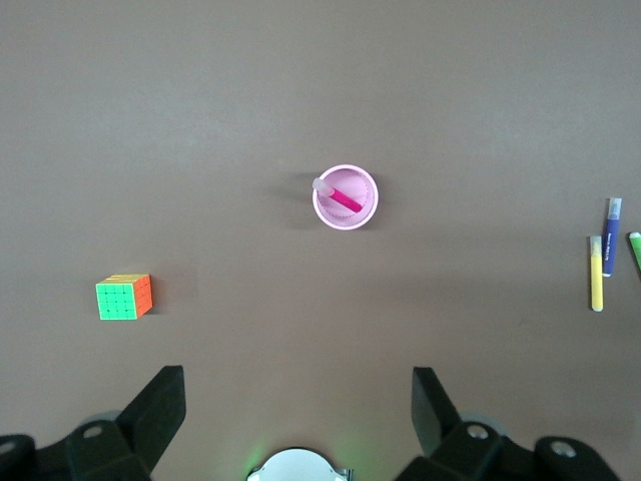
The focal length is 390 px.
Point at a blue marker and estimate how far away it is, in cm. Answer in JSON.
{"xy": [611, 232], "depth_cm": 63.1}
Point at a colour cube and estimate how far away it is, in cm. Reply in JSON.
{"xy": [123, 295], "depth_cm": 60.7}
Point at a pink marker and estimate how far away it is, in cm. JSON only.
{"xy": [322, 185], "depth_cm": 52.7}
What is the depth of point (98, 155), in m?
0.624
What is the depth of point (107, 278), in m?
0.661
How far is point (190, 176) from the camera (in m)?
0.629
